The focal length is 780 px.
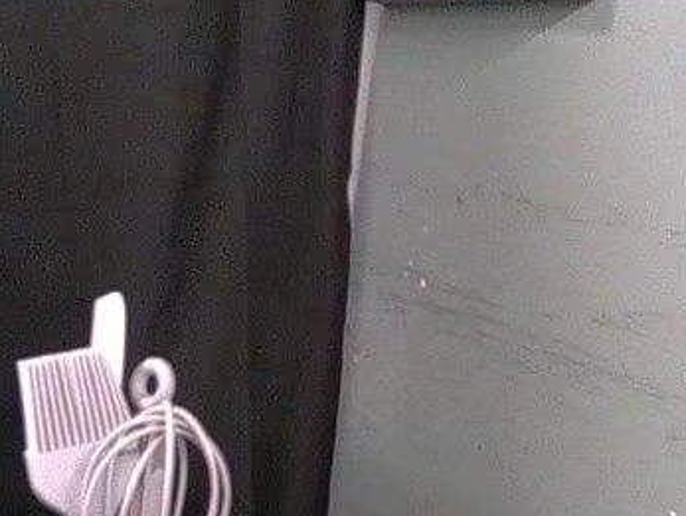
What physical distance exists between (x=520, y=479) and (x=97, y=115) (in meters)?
0.566

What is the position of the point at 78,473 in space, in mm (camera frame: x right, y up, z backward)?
(-87, -71, -254)

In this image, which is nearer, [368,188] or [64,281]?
[64,281]

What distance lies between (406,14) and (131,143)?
1.067 feet

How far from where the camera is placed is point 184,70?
32.98 inches

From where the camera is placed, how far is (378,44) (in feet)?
2.959

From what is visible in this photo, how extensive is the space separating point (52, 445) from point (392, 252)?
0.668m

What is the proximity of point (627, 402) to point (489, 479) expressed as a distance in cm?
18.6

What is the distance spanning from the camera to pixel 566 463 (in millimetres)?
742

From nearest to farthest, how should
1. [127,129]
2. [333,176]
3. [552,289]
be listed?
[552,289] < [127,129] < [333,176]

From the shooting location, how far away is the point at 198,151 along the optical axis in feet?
2.832

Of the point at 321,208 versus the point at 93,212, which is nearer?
the point at 93,212

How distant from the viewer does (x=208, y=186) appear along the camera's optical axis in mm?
876

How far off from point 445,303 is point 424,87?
23.3 cm

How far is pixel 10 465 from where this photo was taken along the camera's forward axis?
2.321 ft

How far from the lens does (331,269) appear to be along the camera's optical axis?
0.912 meters

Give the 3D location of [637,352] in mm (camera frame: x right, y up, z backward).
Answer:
(266, -86, -688)

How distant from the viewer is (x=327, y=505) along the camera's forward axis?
0.988m

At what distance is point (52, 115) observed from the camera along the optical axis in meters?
0.781

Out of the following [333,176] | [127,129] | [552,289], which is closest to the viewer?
[552,289]

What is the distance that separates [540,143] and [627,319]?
188 mm

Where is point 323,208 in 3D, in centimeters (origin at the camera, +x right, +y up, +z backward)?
(-2.2, 5.5, -90.7)

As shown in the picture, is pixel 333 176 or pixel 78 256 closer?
pixel 78 256
